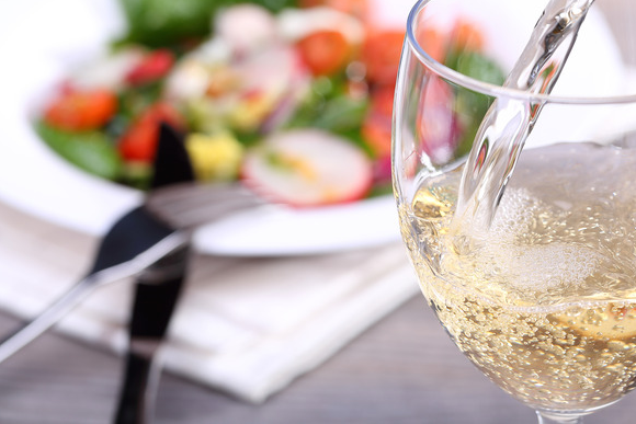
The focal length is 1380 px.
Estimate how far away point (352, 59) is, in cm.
51.6
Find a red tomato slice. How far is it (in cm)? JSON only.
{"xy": [81, 110], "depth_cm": 46.2}
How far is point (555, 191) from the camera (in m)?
0.283
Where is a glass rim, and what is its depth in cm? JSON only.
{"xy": [569, 99], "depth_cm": 24.6}
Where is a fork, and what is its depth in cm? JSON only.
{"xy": [200, 203], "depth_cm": 36.0}
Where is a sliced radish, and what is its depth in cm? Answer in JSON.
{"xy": [307, 169], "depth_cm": 44.1}
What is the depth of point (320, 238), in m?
0.354
